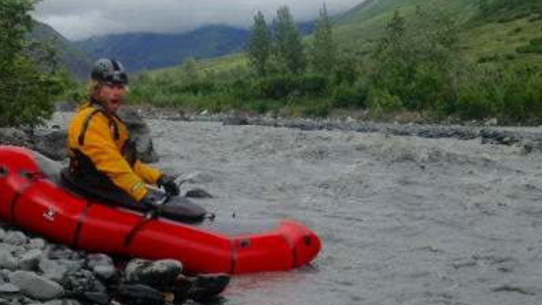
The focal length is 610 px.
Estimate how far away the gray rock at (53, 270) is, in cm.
639.5
